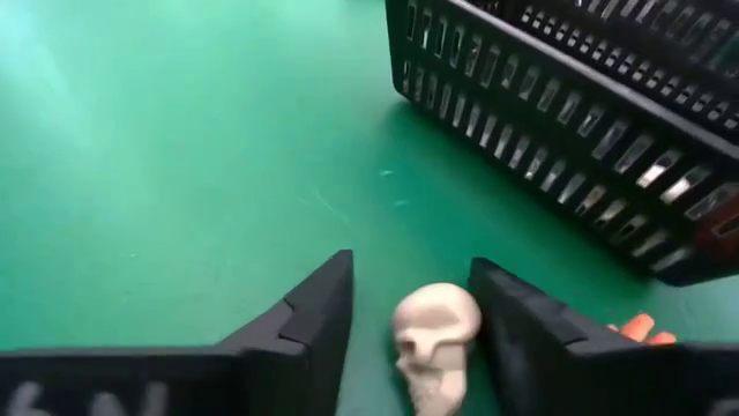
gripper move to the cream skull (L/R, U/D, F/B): 1 cm right, 0 cm down, 2 cm back
